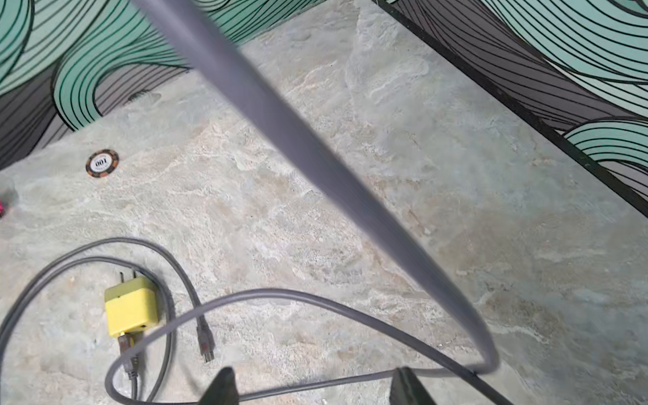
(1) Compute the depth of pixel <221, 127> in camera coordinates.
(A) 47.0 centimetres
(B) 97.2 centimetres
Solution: A
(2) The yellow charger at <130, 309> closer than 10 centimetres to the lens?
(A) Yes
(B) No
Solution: B
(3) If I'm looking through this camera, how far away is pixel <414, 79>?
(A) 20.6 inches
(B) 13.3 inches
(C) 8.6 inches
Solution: A
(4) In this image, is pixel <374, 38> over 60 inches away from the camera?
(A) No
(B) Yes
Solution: A
